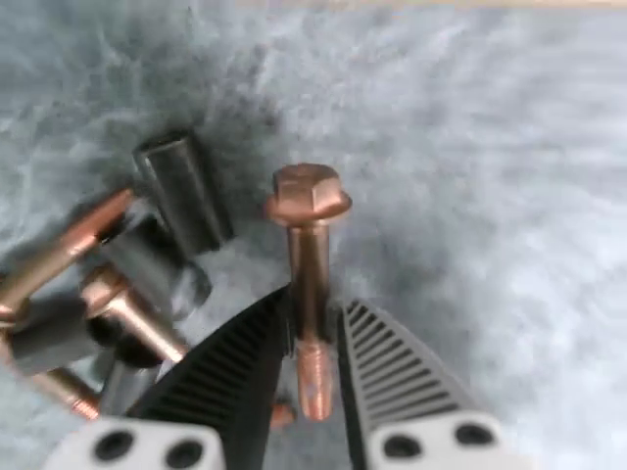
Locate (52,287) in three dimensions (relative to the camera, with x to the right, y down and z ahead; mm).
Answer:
(-92, 19, 155)

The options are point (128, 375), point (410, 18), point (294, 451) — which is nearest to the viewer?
point (410, 18)

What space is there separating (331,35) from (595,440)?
0.578 feet

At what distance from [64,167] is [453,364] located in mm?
143

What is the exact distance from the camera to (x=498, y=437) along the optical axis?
0.073 metres

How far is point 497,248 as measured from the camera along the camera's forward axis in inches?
5.30

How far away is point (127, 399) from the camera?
0.160 m

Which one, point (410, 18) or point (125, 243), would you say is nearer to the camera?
point (410, 18)

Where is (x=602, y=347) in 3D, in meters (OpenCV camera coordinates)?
(0.098, 0.038, 0.150)

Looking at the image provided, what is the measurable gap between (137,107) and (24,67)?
0.032 meters

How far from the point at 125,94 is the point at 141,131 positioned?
11mm

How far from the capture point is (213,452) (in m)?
0.070

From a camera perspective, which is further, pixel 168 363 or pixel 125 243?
pixel 168 363

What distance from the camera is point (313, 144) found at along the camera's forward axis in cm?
12.5

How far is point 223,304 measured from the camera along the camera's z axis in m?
0.153

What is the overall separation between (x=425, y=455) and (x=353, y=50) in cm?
9.3

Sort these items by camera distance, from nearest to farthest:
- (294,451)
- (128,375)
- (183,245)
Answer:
(183,245)
(128,375)
(294,451)

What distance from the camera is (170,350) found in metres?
0.156

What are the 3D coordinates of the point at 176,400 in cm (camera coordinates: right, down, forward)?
(-2.6, 3.2, 8.5)

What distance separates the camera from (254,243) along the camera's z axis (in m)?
0.141

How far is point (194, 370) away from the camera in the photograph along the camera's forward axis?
0.094 metres

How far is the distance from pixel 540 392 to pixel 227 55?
15.4cm

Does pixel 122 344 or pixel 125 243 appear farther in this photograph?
pixel 122 344
